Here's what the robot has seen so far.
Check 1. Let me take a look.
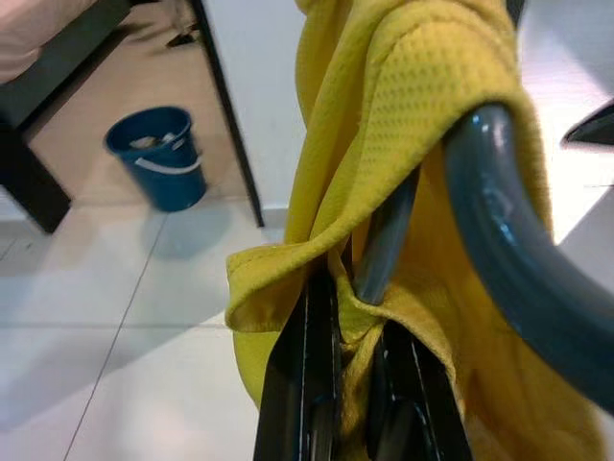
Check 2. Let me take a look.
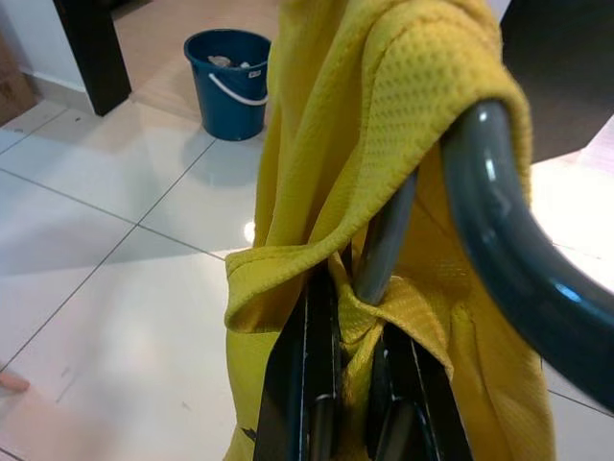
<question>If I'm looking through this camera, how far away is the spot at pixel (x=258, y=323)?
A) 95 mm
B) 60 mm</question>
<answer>A) 95 mm</answer>
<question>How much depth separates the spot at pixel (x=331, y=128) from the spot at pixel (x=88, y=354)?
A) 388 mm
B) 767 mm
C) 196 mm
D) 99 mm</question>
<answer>B) 767 mm</answer>
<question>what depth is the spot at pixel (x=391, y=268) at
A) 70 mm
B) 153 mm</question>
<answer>A) 70 mm</answer>
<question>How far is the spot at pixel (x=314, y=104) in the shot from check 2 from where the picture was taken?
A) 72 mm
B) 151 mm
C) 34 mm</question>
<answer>A) 72 mm</answer>
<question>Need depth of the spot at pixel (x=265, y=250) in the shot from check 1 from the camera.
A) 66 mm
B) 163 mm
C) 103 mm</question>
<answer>C) 103 mm</answer>
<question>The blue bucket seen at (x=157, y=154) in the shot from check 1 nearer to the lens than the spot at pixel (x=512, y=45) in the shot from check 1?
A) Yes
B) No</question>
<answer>B) No</answer>
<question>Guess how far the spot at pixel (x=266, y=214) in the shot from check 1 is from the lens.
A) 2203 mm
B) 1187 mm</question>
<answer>B) 1187 mm</answer>
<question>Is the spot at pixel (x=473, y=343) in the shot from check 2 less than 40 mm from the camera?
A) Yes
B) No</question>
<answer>B) No</answer>
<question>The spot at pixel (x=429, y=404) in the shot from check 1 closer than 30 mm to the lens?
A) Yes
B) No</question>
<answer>B) No</answer>
